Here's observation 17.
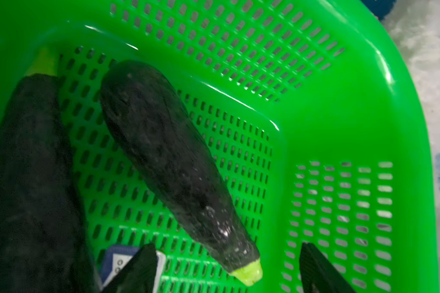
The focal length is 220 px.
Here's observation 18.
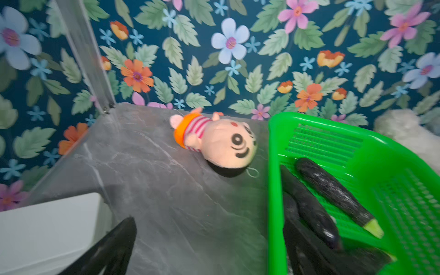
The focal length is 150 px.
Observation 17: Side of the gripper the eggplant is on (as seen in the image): left
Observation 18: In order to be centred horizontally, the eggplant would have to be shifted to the left.
